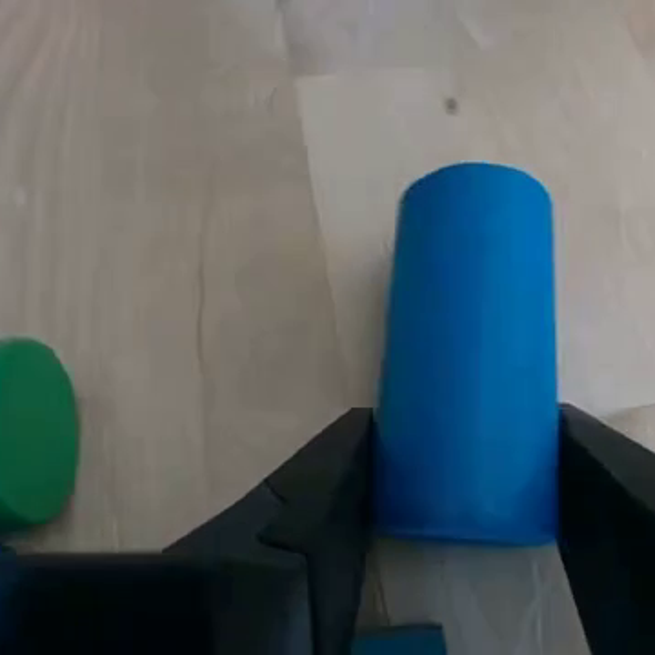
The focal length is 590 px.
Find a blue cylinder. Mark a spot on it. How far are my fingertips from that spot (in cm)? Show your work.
Where the fingertips would meet: at (456, 432), depth ≈ 10.9 cm
Blue cylinder: at (464, 461), depth ≈ 8.5 cm
Forward = object depth - fingertip depth = 8.5 - 10.9 = -2.4 cm
Right of the fingertips ≈ -0.1 cm
Down from the fingertips ≈ 0.0 cm
Straight-line distance = sqrt(forward^2 + right^2 + down^2) = sqrt((-2.4)^2 + (-0.1)^2 + 0.0^2) = 2.4 cm
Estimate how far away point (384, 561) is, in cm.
10.3
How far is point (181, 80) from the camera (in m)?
0.144
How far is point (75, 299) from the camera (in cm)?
11.9
